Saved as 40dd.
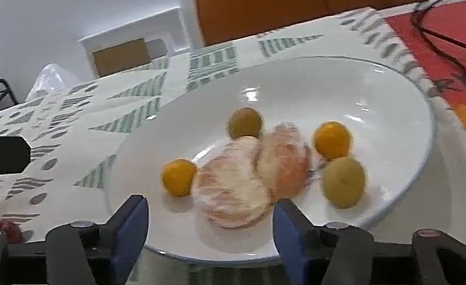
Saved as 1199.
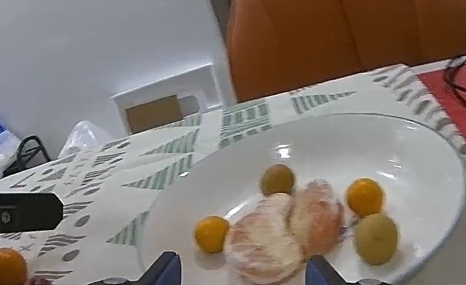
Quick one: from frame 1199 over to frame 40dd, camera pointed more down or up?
down

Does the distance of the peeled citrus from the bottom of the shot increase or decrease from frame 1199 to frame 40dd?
increase

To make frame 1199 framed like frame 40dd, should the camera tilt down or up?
down

